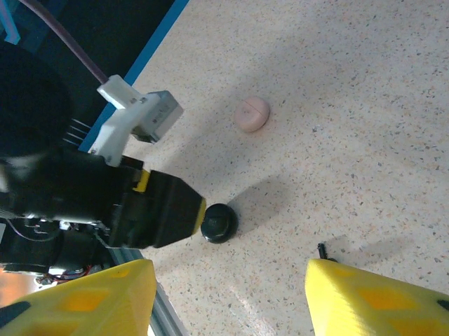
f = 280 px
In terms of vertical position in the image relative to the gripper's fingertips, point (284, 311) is further down.
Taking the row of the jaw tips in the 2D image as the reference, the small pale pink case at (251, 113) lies above it.
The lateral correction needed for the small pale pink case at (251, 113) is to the right.
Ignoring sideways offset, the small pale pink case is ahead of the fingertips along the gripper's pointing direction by 28.4 centimeters.
